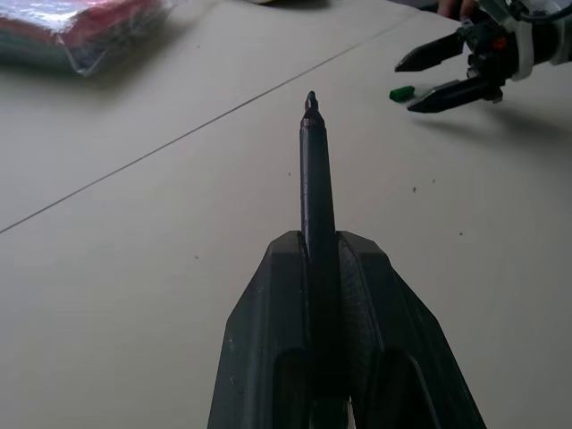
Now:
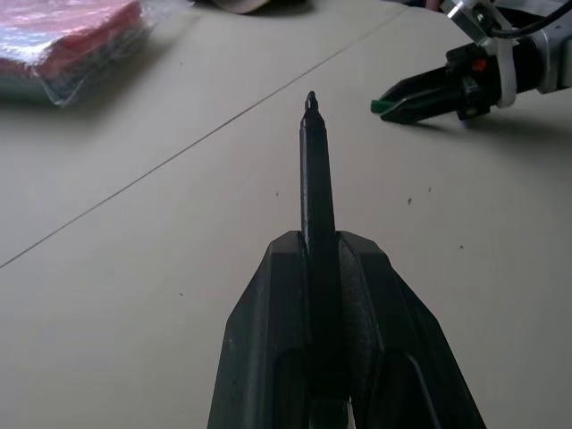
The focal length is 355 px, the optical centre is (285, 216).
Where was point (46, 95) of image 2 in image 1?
[69, 63]
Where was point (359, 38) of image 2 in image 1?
[371, 37]
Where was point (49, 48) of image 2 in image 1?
[75, 18]
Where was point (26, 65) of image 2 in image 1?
[52, 32]
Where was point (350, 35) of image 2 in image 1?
[363, 33]
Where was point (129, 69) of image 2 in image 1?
[147, 46]
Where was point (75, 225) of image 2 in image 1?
[95, 188]
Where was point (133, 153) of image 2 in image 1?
[151, 126]
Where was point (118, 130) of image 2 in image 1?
[136, 104]
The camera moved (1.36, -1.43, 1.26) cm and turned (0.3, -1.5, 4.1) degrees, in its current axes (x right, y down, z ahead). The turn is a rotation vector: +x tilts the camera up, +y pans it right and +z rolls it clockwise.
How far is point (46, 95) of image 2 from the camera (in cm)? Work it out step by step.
Same point in image 1: (69, 63)
Lens distortion: small
Without the rotation = (69, 63) rotated by (-0.3, 1.5, -4.1) degrees = (72, 83)
Disparity in x = 72 - 46 = 26 px
Pixels from centre = 72 - 285 = -213 px
Depth = (focal length · move right - pixels from centre · move ahead) / disparity = (355 · 1.36 - (-213) · 1.26) / 26 = (482.8 - (-268.38)) / 26 = 751.18 / 26 = 28.9 cm
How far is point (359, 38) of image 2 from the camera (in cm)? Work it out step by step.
Same point in image 1: (371, 37)
Lens distortion: small
Without the rotation = (371, 37) rotated by (-0.3, 1.5, -4.1) degrees = (368, 32)
Disparity in x = 368 - 359 = 9 px, too small to triangulate
Estimated depth ≈ 45.0 cm
